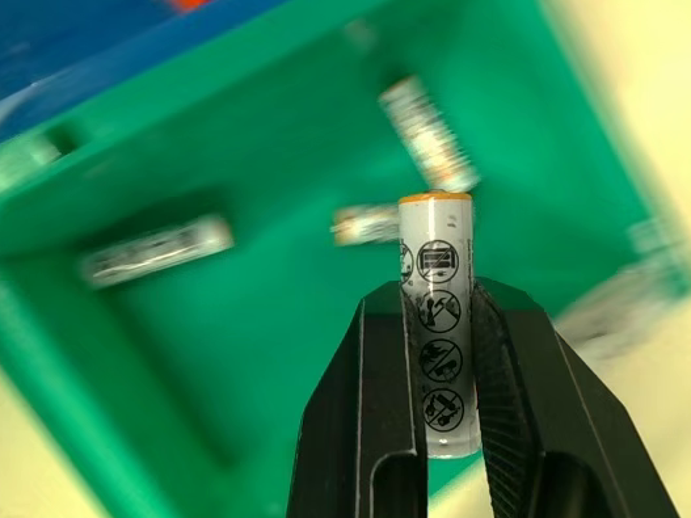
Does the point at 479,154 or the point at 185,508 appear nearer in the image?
the point at 185,508

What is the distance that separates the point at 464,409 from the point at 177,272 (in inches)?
5.12

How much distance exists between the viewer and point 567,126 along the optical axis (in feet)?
0.491

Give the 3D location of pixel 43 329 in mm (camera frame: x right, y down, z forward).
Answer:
(-77, 18, 134)

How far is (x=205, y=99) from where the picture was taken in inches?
4.68

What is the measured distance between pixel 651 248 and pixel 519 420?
0.119m

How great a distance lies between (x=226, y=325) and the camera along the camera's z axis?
0.193 m

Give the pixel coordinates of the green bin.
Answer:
[273, 377]

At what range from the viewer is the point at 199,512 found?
15.1 centimetres

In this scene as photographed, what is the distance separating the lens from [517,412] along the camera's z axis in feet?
0.208

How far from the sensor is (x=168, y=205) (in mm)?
176

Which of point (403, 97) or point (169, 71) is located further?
point (403, 97)

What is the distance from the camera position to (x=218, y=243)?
7.12 inches

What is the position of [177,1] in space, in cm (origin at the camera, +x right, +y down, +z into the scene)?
(-5.8, -8.9, 17.9)

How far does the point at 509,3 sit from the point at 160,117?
98 millimetres

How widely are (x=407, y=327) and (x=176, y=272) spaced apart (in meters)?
0.131

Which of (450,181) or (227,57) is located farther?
(450,181)

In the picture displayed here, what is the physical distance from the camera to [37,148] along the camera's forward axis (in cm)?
10.9
